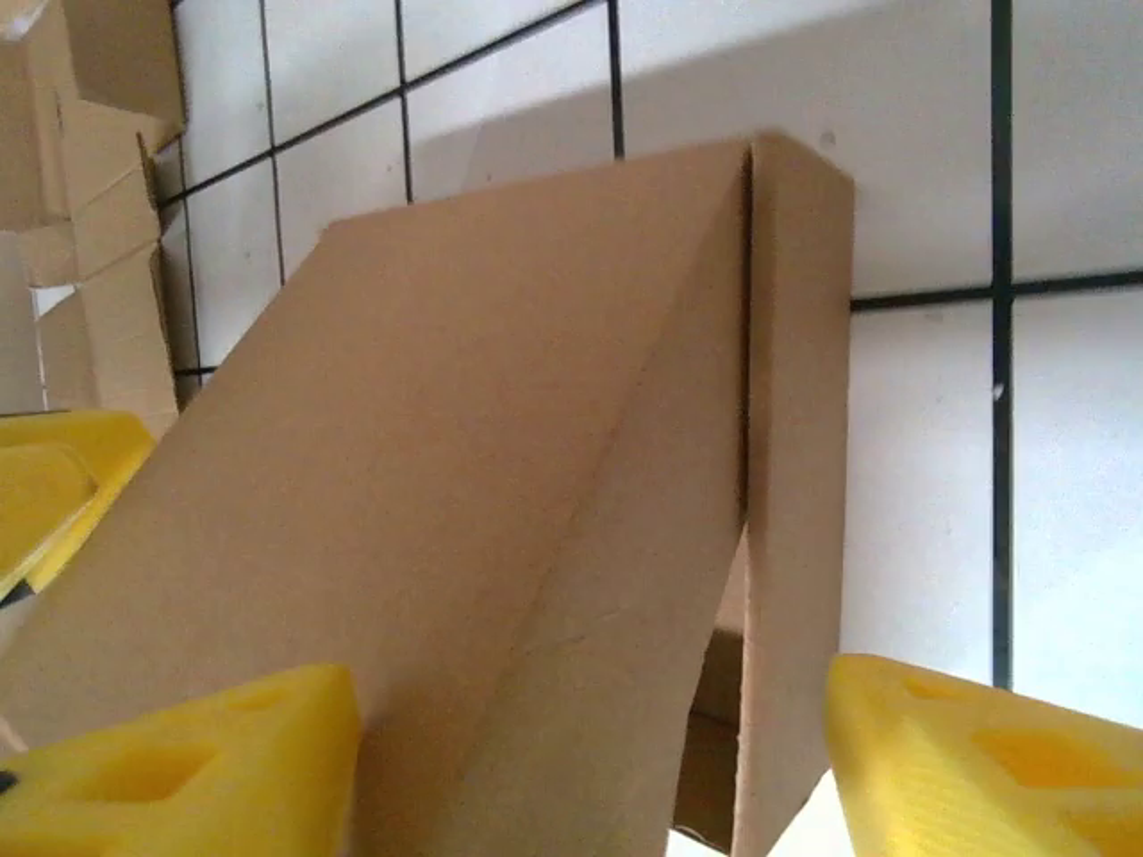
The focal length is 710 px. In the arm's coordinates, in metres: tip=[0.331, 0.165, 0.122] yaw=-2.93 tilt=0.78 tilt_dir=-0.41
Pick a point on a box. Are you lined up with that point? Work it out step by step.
Box: pixel (454, 481)
Going straight down, the gripper lands at: (586, 696)
Gap right in the picture ≈ -0.029 m
Gap up in the picture ≈ 0.027 m
Picture right, in the arm's axes = (cos(yaw), sin(yaw)) = (cos(-2.93), sin(-2.93)) = (-0.978, -0.210)
Picture up, in the arm's axes = (-sin(yaw), cos(yaw)) = (0.210, -0.978)
Move = gap right × picture right + gap up × picture up = -0.029 × (-0.978, -0.210) + 0.027 × (0.210, -0.978) = (0.034, -0.020) m
Target = tip + move = (0.331, 0.165) + (0.034, -0.020) = (0.365, 0.145) m
Length of the move = √(0.034² + (-0.020)²) = 0.039 m
Lined up (within 0.02 m)? 0.039 ≥ 0.02, so no
